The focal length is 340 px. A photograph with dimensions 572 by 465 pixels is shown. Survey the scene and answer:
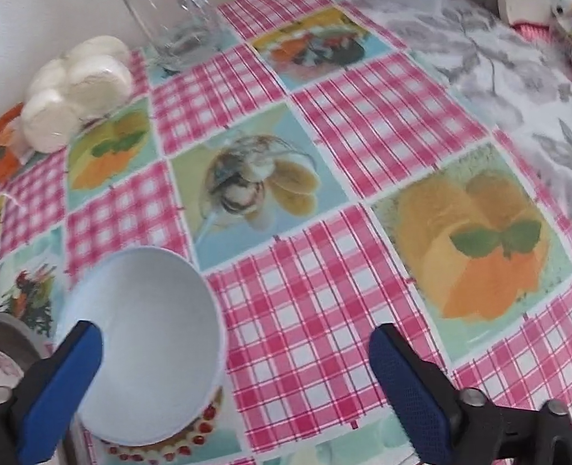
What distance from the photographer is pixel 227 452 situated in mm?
177

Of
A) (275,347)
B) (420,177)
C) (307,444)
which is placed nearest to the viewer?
(307,444)

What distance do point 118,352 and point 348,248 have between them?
163mm

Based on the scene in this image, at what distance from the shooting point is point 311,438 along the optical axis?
17.3cm

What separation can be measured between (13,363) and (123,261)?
0.380 ft

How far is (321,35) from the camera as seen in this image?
32.2cm

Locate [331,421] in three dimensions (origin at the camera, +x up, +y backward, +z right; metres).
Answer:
(-0.108, -0.176, 0.030)

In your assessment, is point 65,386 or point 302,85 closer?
point 65,386

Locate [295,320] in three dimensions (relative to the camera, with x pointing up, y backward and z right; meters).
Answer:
(-0.054, -0.207, 0.007)

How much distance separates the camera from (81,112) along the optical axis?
32.6 centimetres

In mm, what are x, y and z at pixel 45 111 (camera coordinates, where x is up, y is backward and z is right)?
(138, -296, -264)

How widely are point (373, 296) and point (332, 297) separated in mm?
25

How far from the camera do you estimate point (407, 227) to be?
0.705 ft

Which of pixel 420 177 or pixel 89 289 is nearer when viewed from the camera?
pixel 89 289

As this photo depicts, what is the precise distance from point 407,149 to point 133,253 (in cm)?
20.4

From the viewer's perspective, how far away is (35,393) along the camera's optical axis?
2.26 inches

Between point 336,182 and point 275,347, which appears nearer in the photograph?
point 275,347

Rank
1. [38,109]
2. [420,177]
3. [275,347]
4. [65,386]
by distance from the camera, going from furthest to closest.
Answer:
[38,109], [420,177], [275,347], [65,386]

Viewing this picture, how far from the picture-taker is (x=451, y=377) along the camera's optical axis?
0.17m

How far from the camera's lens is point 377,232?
21.8cm

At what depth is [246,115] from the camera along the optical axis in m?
0.29

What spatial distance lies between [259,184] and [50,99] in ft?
0.87

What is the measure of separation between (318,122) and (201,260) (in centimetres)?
14.3
